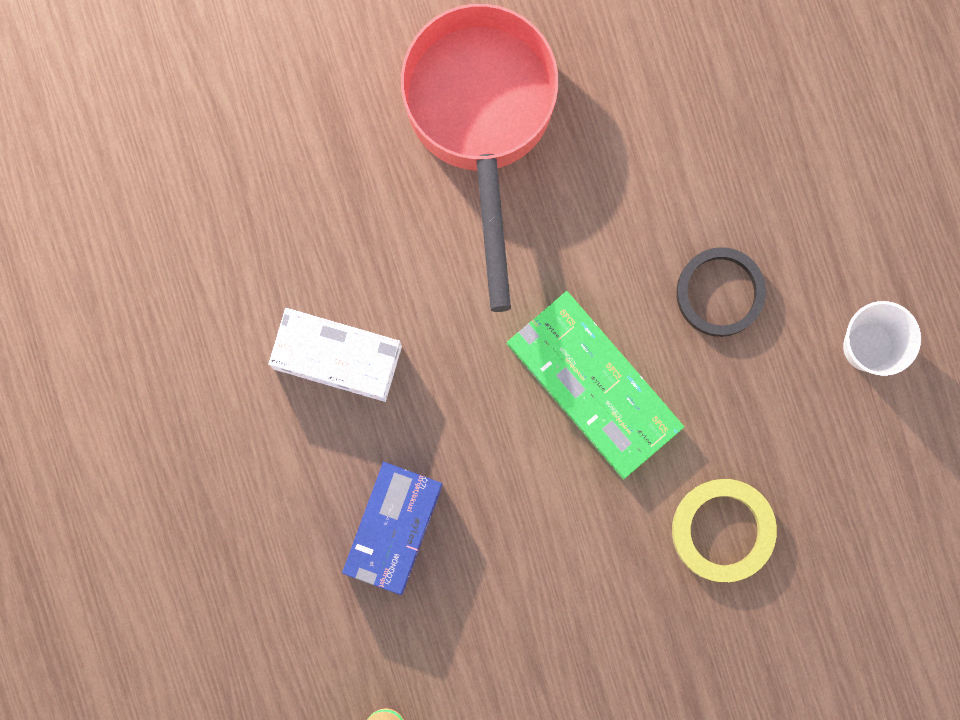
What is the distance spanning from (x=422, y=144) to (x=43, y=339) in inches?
18.62

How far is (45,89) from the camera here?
9.090 feet

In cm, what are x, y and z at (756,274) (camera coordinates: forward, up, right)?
(273.0, 9.4, 30.4)

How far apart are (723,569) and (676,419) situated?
0.562ft

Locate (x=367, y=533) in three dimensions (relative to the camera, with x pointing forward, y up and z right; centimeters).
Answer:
(266.1, -18.6, -12.1)

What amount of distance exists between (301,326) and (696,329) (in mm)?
438

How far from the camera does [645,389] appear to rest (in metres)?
2.711

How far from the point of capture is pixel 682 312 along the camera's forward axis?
2.738m

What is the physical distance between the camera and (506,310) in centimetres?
264.2

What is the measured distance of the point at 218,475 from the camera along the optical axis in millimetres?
2736

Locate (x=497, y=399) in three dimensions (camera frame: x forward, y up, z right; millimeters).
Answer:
(2743, -44, 19)

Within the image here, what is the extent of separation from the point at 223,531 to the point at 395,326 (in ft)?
0.968

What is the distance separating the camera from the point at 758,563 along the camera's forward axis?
2.705 metres

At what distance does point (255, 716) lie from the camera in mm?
2715

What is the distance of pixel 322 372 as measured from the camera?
267.1cm

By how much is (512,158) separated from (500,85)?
0.315 feet

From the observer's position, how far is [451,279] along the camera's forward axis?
2.754 m

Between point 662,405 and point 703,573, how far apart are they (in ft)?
0.618
